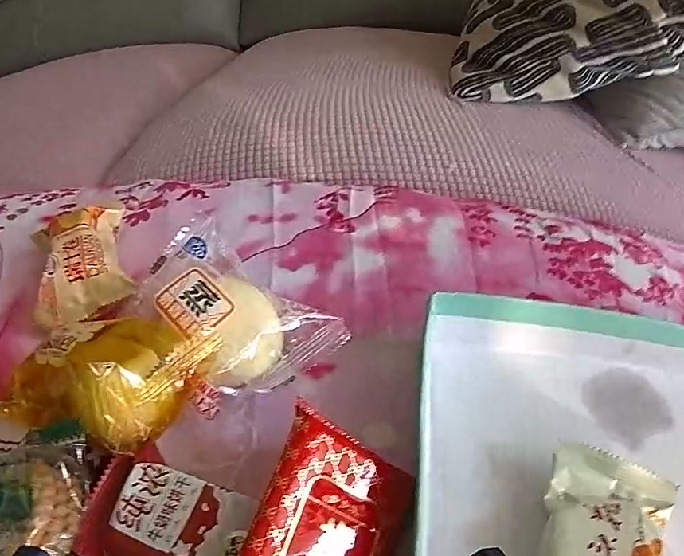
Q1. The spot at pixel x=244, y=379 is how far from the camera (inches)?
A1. 7.9

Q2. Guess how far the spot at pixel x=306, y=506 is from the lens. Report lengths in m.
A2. 0.146

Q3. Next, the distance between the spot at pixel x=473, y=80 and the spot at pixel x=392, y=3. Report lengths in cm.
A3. 42.1

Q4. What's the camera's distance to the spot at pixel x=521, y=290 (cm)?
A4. 27.0

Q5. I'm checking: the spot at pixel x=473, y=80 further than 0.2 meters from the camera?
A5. yep

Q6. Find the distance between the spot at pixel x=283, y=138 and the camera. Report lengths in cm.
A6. 41.8

